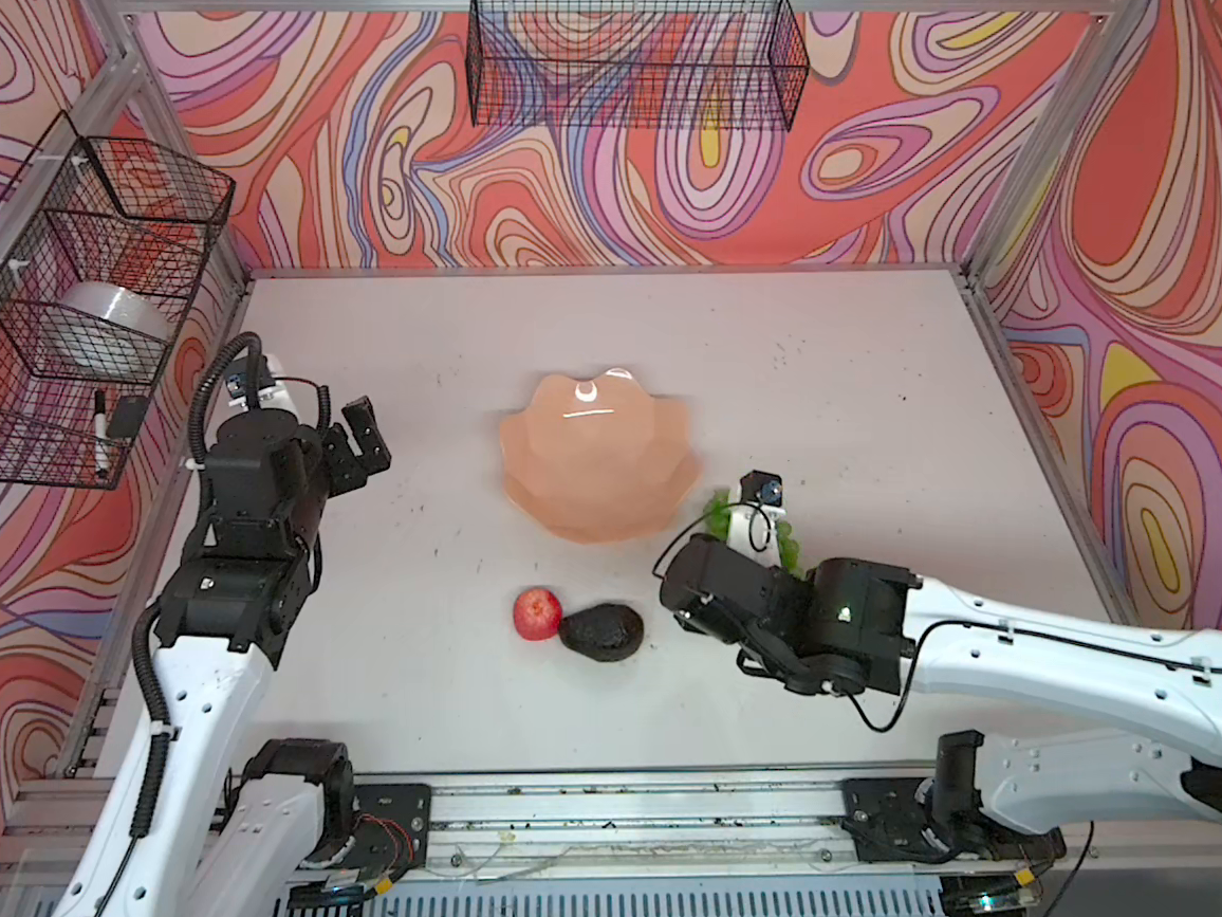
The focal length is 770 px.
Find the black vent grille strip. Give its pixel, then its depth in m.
(635, 905), 0.710 m
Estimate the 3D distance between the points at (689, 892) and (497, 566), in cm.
37.6
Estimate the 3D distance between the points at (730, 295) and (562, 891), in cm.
81.9
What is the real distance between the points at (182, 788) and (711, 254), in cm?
103.0
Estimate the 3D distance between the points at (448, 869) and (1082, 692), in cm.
57.4
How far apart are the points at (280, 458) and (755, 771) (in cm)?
57.9
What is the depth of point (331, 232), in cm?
121.7
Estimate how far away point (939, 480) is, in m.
1.01
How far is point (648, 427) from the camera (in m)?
1.01
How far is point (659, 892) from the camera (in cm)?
71.8
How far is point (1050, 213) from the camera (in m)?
1.10
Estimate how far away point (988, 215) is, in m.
1.23
